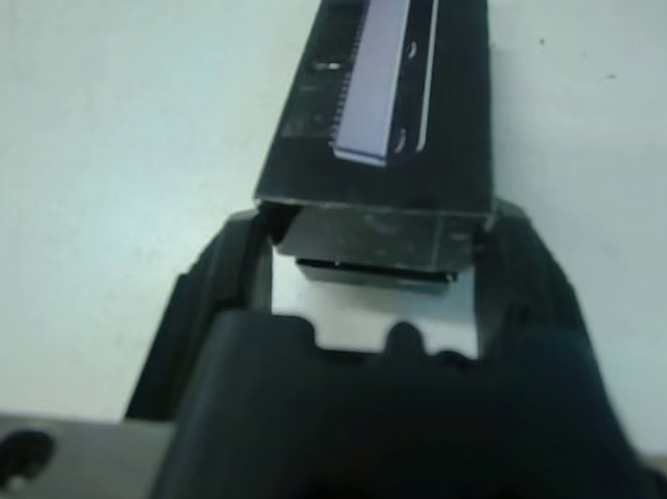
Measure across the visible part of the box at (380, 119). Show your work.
Actual size ≈ 5.4 cm
Edge pixels: (280, 119), (488, 119)
Size in the image = 488 - 280 = 208 px
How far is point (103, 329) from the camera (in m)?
0.14
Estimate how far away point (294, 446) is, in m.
0.04
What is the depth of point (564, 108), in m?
0.17
